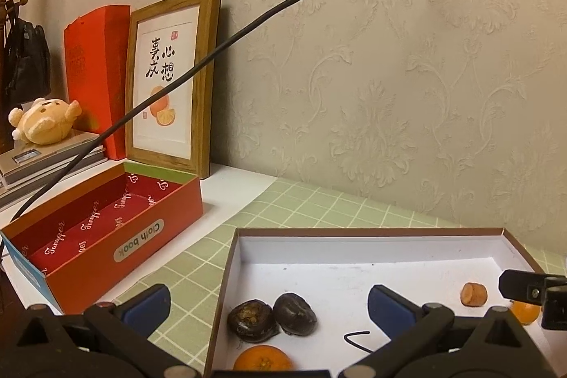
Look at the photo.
(1) Which vertical rule-of-thirds line is the red box at 77,244 farther from: right or left?
Solution: right
(2) If the red box at 77,244 were shoved to the right across the picture, would it head toward the middle or the edge?
Solution: the middle
